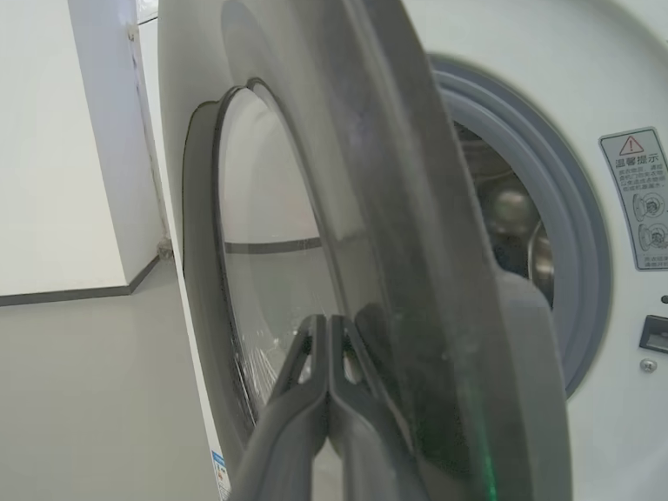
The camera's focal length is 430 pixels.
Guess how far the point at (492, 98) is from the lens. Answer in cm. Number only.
25.2
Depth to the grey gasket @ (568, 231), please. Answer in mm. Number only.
252
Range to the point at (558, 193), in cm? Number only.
25.0
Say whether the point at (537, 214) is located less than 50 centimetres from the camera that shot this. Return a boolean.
true
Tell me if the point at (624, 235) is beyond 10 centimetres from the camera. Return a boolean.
true
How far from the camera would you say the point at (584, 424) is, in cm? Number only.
27.8
